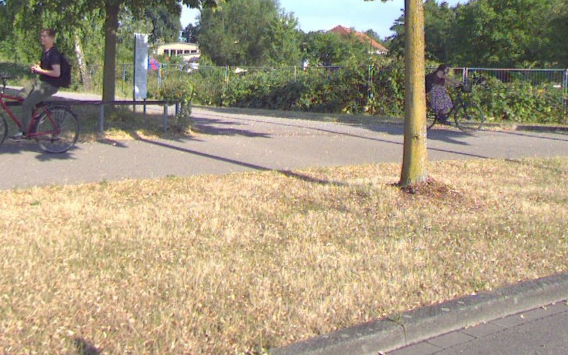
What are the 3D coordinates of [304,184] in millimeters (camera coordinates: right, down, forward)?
(236, 79, 8781)

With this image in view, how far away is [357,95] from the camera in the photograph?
27.1 meters

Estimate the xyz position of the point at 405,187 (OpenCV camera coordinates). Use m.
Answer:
(1.36, 0.09, 8.04)

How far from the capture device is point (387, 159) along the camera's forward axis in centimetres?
1145

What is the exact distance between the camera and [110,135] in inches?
486

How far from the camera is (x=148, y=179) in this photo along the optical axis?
8367 millimetres

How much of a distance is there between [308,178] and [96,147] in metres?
3.71

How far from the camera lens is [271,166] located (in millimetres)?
10121

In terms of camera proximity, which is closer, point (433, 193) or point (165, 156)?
point (433, 193)

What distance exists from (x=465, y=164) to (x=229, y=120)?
6.79m

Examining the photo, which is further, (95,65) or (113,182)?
(95,65)

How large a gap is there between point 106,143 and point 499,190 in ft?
20.4

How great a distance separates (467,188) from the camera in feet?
27.2

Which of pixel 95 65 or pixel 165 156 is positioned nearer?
pixel 165 156

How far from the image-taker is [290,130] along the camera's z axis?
14857mm

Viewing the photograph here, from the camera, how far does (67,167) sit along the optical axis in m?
8.96

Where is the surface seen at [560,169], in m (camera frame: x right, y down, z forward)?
(4.30, -0.16, 11.46)

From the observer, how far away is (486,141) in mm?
15019

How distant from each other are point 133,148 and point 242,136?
2952mm

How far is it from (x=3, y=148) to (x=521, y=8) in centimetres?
5598

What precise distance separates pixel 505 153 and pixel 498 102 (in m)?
12.3

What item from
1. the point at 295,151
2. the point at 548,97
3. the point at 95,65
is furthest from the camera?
the point at 95,65

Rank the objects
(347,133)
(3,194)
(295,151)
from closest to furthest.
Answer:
(3,194) → (295,151) → (347,133)
